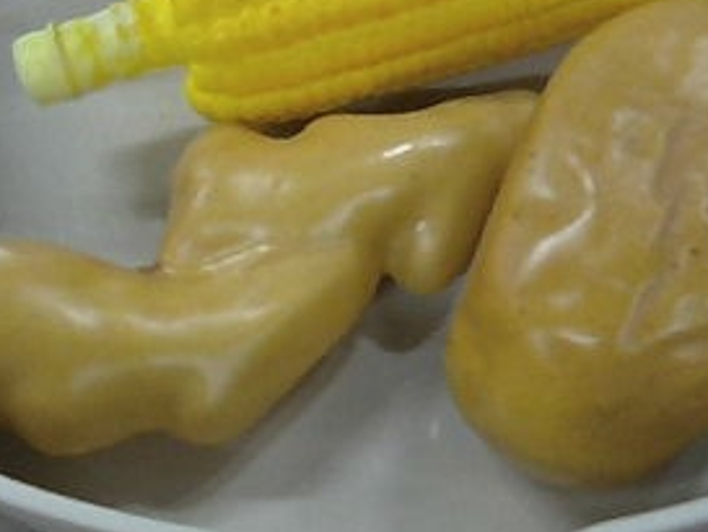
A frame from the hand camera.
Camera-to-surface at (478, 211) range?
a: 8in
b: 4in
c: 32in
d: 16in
a
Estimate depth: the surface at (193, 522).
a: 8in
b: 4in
a
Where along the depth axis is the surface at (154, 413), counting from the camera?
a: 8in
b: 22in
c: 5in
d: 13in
a
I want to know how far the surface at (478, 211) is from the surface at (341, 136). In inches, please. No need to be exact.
1in
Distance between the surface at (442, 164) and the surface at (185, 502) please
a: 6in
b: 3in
b
